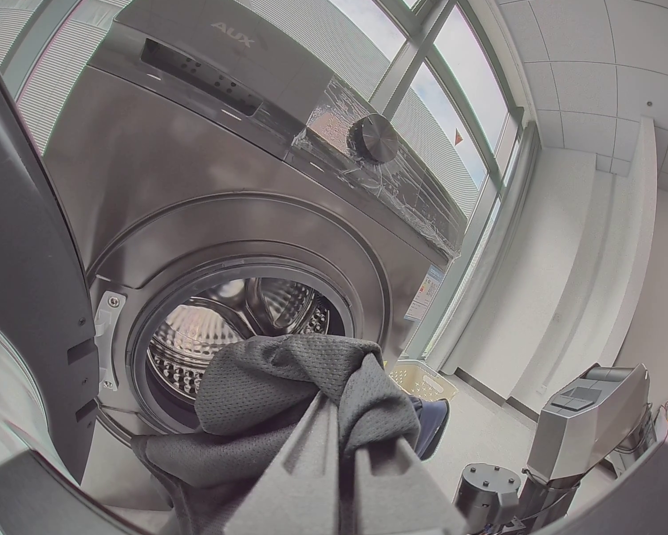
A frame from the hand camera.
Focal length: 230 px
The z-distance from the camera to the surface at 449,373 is 2068 mm.
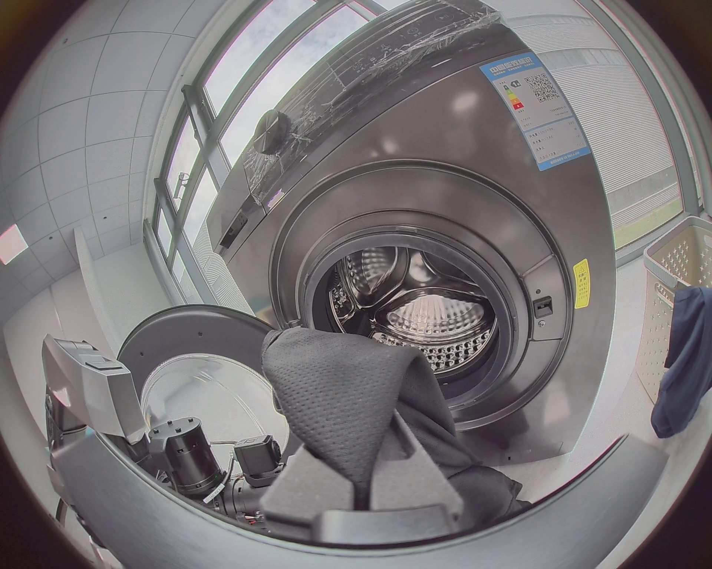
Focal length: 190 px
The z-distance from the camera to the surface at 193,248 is 2018 mm.
